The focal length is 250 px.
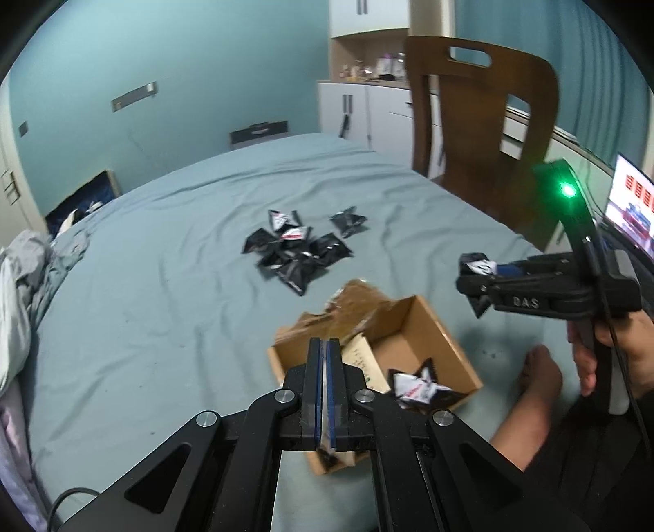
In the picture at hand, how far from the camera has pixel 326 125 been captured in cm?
169.2

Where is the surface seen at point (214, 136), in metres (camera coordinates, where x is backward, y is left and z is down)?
(-1.447, 0.774, -1.000)

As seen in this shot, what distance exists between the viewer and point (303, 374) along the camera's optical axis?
0.304 ft

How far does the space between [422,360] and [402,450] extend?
255 mm

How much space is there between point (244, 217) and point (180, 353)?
0.325 m

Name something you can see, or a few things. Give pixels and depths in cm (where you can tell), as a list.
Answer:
- blue-grey bed sheet (164, 307): 35.0 cm
- flat tan paper packet (364, 363)
- black-and-white pouch (413, 387): 21.8 cm
- open brown cardboard box (431, 338): 26.1 cm

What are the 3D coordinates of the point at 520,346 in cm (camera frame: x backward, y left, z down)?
(-28.0, -28.8, 9.8)

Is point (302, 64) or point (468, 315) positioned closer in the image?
point (468, 315)

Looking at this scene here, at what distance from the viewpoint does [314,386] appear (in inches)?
3.28

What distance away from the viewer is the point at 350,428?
68mm

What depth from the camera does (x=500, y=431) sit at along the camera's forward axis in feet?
0.648

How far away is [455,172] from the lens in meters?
0.588

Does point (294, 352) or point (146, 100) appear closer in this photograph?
point (294, 352)

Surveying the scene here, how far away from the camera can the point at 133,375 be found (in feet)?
0.862

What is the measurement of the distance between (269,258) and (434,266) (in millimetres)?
270

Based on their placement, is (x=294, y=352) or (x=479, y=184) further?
(x=479, y=184)

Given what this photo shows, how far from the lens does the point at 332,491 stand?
7.43 inches

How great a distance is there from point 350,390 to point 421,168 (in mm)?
749
